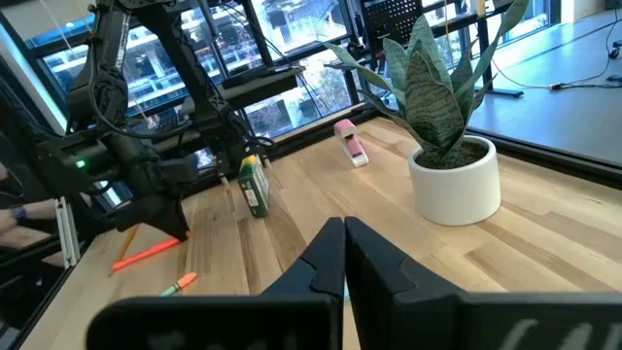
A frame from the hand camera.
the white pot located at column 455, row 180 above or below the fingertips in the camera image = above
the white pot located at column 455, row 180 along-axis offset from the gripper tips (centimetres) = 22
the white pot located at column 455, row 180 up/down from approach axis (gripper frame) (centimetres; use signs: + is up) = -7
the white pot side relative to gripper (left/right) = right
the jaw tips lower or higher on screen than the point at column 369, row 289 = higher
